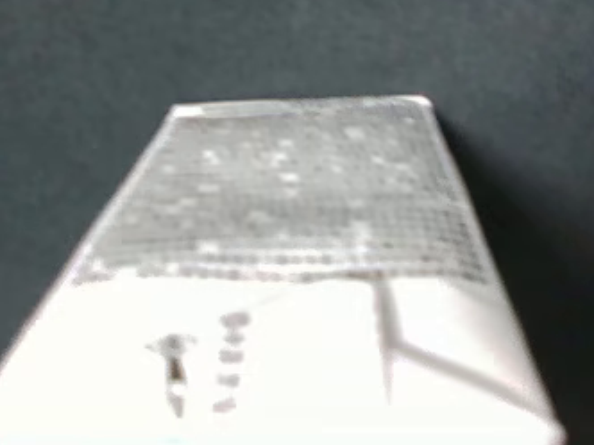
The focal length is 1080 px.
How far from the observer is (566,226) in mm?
189

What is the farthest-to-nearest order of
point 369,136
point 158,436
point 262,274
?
1. point 369,136
2. point 262,274
3. point 158,436

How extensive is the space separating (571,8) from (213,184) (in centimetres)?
8.2

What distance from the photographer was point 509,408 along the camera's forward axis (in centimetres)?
7.4

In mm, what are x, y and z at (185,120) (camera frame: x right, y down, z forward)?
(-17, -16, 168)

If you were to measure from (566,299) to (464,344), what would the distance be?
114 millimetres

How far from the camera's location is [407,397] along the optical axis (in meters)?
0.075

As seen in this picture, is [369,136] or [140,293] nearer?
[140,293]

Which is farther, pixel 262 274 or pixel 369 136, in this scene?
pixel 369 136

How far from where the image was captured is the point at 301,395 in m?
0.076

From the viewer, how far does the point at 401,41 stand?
0.181 m

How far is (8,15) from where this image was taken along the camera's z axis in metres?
0.179

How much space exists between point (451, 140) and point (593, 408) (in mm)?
56

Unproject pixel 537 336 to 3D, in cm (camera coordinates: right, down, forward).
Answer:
(4.3, 2.0, 19.3)

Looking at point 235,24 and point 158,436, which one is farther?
point 235,24

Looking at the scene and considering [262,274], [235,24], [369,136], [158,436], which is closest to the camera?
[158,436]

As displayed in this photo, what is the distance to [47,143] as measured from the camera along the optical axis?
186mm

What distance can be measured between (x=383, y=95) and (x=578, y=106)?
33mm

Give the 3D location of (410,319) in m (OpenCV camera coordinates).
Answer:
(0.009, 0.008, 0.087)

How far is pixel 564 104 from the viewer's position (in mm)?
184

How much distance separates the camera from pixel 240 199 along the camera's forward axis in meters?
0.121

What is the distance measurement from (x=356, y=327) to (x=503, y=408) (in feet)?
0.049
